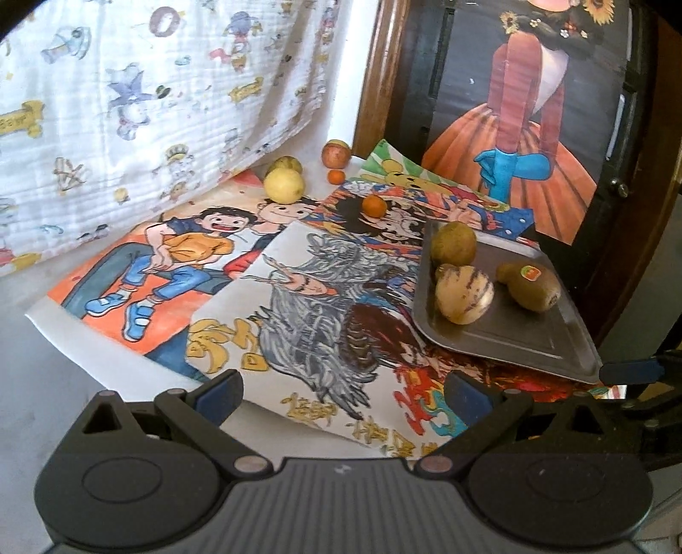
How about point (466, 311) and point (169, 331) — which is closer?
point (169, 331)

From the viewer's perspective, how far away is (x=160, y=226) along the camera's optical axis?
1.035 feet

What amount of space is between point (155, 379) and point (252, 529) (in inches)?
6.65

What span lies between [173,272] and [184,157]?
137mm

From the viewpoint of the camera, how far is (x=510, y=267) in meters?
0.338

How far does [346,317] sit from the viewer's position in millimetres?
247

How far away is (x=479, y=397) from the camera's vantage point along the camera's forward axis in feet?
0.335

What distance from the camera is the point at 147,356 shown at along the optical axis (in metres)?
0.180

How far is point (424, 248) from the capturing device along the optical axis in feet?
1.219

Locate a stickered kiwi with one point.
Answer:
(529, 286)

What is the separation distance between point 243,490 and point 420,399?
0.549 feet

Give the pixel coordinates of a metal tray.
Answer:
[512,337]

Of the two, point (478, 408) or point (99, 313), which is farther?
point (99, 313)

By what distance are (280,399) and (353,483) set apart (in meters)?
0.122

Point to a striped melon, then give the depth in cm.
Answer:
(465, 294), 25.0 cm

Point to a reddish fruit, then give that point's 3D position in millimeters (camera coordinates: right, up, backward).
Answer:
(336,154), at (-17, 309, -648)

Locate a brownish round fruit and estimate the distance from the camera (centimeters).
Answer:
(453, 244), 33.0 centimeters

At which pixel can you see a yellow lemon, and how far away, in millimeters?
(284,184), 417 millimeters

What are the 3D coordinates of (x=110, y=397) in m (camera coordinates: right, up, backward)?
(-0.071, -0.031, -0.073)

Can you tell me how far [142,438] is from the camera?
5.8 centimetres

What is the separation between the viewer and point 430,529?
39 mm

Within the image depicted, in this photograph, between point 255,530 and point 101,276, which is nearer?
point 255,530

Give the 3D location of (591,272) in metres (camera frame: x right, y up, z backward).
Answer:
(0.905, 0.083, -0.892)
